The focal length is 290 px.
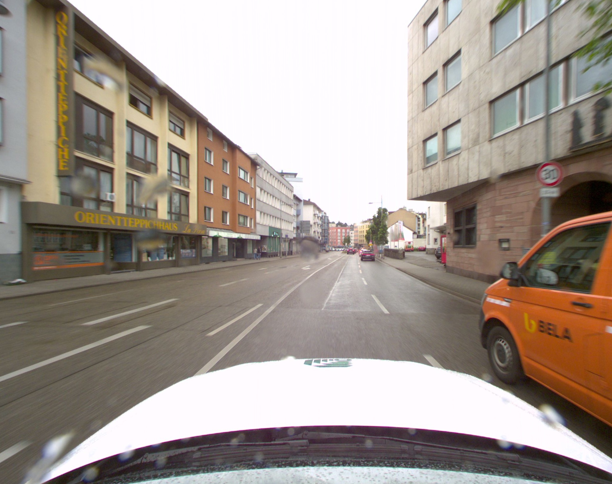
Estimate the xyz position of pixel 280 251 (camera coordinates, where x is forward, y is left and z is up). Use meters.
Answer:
(54.91, 4.57, -1.74)

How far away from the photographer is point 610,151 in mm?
7963

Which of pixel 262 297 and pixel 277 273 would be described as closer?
pixel 262 297

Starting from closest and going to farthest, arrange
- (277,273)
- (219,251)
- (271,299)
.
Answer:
(271,299)
(277,273)
(219,251)

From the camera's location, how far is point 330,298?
9.35m

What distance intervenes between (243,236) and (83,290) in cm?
2220

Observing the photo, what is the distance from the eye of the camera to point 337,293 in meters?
10.4

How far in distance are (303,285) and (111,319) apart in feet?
23.4

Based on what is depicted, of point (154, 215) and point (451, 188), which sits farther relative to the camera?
point (154, 215)

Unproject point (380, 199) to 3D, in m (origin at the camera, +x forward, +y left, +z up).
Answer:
(45.74, -11.90, 6.59)

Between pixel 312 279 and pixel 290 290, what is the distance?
3.81 meters

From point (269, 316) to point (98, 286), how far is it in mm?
11064

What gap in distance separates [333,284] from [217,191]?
21285 millimetres

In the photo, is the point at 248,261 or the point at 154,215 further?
the point at 248,261

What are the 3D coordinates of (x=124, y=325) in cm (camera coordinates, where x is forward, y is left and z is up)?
(624, 372, -171)

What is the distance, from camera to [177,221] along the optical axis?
24.3 m

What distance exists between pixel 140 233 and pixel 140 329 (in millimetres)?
15859

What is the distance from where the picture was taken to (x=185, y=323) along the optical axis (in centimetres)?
621

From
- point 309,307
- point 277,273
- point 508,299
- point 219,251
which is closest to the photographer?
point 508,299

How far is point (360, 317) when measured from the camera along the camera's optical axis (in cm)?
673

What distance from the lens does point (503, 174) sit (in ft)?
37.5

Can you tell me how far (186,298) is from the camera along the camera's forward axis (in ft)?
31.0

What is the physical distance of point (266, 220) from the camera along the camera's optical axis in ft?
151
